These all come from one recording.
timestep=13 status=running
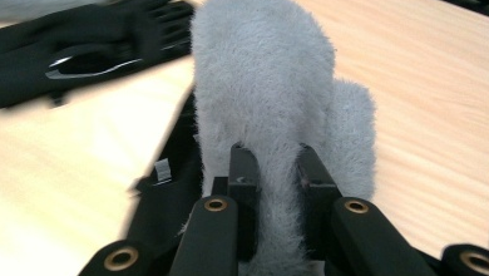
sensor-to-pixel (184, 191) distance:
16.6 cm
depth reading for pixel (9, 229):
16.4 cm
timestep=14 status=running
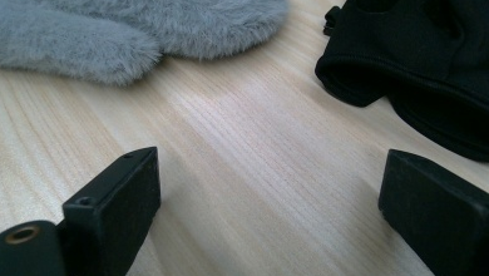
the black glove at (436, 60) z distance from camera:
11.0 cm
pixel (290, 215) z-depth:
10.0 cm
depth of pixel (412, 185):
7.3 cm
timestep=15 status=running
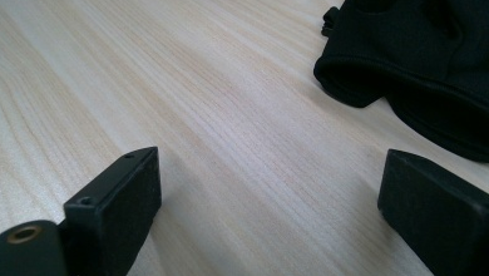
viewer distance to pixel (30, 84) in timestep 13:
20.2 cm
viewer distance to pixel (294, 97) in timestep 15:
12.7 cm
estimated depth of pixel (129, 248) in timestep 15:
6.8 cm
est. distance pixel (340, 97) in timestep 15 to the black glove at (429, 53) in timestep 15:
3.9 cm
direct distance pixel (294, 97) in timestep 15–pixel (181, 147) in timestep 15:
5.6 cm
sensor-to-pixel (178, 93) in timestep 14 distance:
12.7 cm
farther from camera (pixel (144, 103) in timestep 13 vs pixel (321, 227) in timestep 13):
Pixel (144, 103) in timestep 13
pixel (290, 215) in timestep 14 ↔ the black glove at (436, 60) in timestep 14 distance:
8.5 cm
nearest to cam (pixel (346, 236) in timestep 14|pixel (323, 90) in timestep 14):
Pixel (346, 236) in timestep 14
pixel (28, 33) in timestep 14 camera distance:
11.4 cm
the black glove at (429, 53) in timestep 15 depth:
11.4 cm
